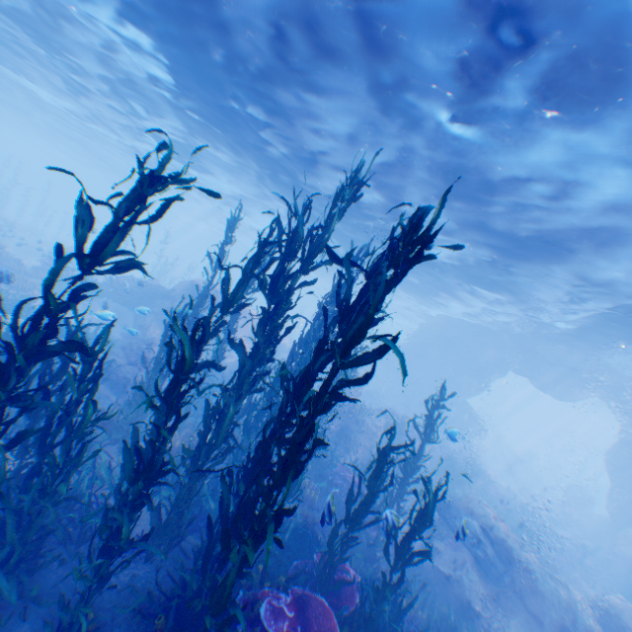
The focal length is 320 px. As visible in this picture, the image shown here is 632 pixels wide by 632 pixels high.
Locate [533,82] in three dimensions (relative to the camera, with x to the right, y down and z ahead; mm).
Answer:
(4608, -4942, 6688)

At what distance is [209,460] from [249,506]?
6.32ft

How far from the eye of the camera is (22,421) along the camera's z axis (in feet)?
26.7

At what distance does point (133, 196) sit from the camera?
4.16 m

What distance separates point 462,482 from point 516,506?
336 inches

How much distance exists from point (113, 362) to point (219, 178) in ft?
55.7

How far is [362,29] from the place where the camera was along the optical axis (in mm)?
7320

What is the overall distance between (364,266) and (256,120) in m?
17.9

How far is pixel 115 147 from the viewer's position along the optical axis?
30.6 meters

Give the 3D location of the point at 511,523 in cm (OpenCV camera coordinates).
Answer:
(1116, 1189, 1808)

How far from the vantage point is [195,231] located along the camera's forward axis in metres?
76.6

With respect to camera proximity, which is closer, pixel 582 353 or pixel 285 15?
pixel 285 15

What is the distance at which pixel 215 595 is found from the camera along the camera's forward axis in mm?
3699

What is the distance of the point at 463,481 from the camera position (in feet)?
63.6

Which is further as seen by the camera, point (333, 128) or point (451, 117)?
point (333, 128)

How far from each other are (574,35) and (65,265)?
894cm

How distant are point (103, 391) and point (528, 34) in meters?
16.3

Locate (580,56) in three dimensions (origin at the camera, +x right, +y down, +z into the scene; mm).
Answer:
(4901, -4810, 5863)

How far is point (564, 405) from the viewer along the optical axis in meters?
64.9

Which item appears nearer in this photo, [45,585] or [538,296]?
[45,585]

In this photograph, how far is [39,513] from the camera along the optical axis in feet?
15.9

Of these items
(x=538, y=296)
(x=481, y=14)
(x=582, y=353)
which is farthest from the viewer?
(x=582, y=353)

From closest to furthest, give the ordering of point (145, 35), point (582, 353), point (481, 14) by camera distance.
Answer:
point (481, 14) → point (145, 35) → point (582, 353)
